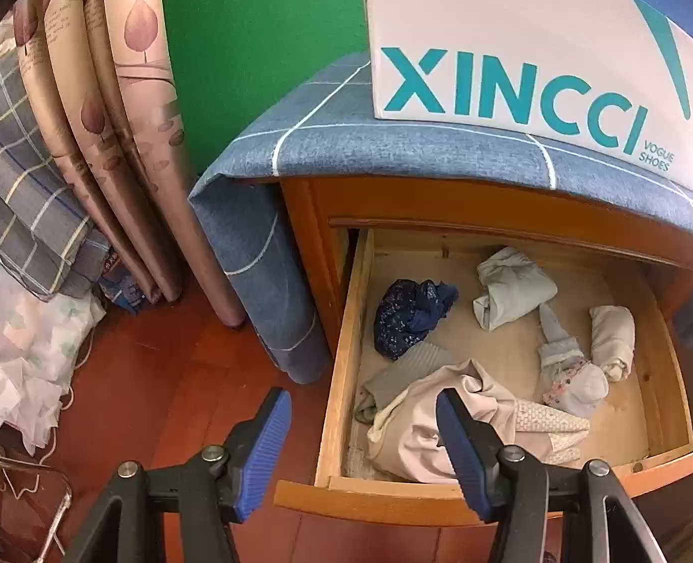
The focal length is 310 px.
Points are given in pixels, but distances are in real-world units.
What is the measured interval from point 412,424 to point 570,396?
0.179 metres

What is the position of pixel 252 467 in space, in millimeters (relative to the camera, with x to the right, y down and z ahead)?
(-27, 51, 72)

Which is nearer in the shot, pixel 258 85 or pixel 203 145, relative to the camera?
pixel 258 85

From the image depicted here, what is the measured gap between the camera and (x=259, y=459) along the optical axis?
7.8cm

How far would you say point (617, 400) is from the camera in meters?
0.236

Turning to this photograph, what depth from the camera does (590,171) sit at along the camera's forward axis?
0.120 meters

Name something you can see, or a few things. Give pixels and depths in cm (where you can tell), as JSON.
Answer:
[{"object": "red-brown plank floor", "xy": [167, 380], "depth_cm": 63.0}, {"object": "single drawer", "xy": [348, 365], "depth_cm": 25.2}, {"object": "floral cuff", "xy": [568, 370], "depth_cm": 24.5}, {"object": "blue checked cloth", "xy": [418, 145], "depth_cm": 13.2}, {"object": "grey plaid blanket", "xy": [22, 185]}, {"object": "wooden nightstand", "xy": [313, 205], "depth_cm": 23.6}]

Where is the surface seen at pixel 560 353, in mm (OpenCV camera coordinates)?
(227, 73, 264)

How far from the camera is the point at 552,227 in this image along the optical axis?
0.676ft

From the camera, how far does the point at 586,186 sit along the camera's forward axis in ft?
0.384

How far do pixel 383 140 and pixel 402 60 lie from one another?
0.181 ft

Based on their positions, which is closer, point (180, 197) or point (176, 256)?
point (180, 197)

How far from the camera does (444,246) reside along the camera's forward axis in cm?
38.9

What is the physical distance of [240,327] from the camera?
0.708 meters

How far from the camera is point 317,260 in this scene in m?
0.283

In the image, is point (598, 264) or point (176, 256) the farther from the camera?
point (176, 256)

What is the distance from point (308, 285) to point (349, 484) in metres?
0.199

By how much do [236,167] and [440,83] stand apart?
11.9 cm
